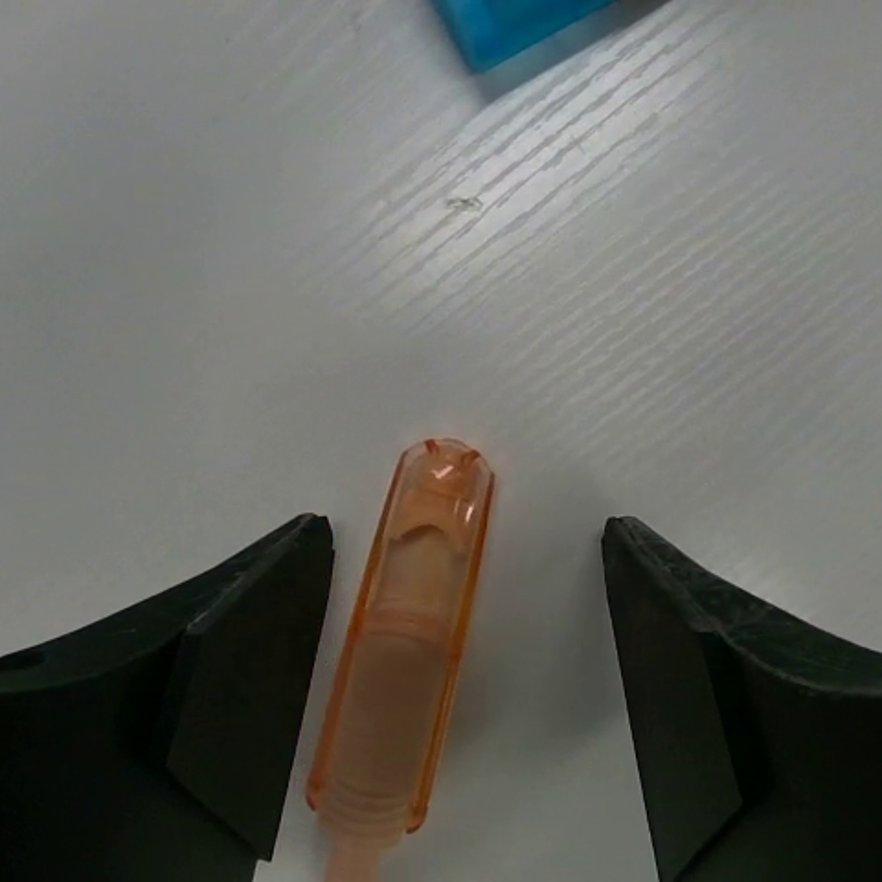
Q: Right or left: which way to slide the gripper toward the translucent orange pen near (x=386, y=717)? Reply in plain English.
A: Left, no doubt.
Q: Project the fingertip-to-blue cap vector onto the approach axis: how long is it? A rough figure will do. Reply in plain English.
A: The blue cap: 6 cm.
